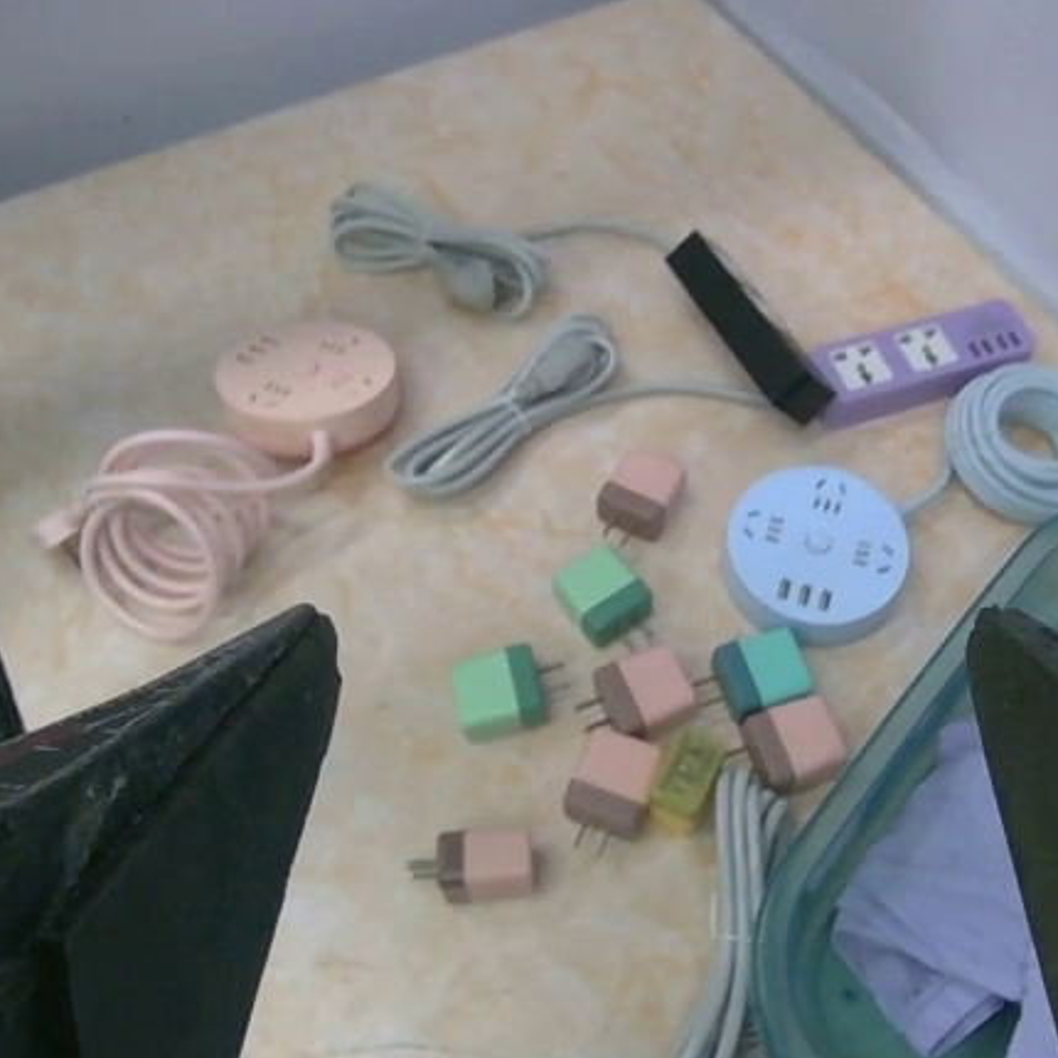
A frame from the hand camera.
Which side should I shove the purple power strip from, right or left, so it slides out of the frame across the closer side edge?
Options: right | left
left
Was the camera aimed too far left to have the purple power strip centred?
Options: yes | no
yes
